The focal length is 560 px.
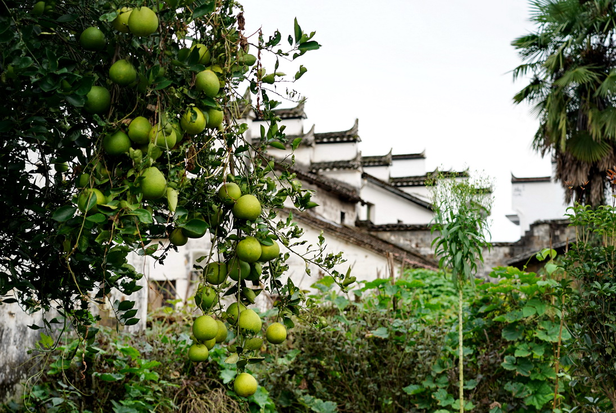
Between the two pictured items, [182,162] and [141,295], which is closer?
[182,162]

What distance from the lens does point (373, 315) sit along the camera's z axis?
16.9 feet

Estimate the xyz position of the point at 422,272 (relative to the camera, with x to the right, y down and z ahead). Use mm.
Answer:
(2675, 1531, 13109)

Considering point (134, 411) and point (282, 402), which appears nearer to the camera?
point (134, 411)

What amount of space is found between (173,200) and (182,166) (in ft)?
0.52

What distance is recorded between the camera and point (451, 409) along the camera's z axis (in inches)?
184

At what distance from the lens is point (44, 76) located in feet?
3.56

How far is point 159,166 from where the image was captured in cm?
113

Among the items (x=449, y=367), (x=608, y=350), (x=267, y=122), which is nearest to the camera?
(x=267, y=122)

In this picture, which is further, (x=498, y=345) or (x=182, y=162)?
(x=498, y=345)

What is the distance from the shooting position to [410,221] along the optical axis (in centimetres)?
2069

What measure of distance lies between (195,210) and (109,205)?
26cm

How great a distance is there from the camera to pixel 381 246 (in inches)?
590

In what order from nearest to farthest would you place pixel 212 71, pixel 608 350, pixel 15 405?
1. pixel 212 71
2. pixel 608 350
3. pixel 15 405

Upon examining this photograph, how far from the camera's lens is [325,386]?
500cm

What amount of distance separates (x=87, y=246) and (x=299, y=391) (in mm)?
3941

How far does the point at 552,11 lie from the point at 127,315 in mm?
12373

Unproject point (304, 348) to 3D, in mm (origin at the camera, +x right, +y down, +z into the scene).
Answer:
(-28, 1258, 4988)

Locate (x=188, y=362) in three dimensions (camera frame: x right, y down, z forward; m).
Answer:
(-0.93, 1.20, 4.34)

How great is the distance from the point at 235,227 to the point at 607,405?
2.66 metres

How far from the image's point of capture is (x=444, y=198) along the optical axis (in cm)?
438

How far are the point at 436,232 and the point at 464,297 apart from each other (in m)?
5.68

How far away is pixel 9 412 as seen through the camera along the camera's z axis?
334 cm
